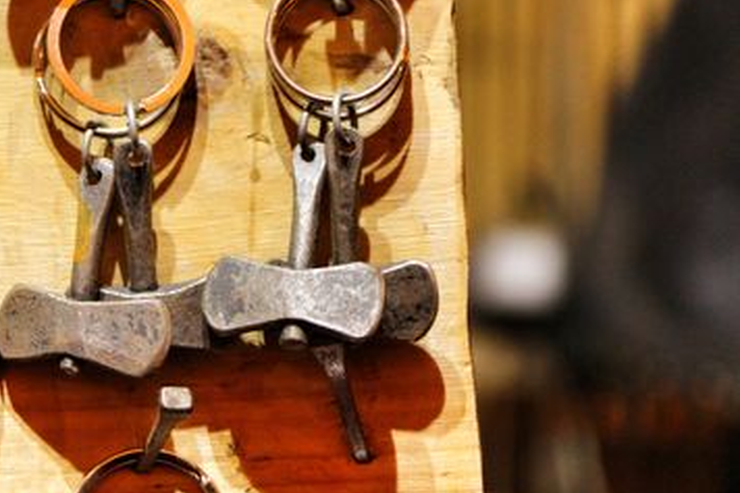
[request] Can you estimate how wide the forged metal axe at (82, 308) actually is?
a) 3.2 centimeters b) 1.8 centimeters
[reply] a)
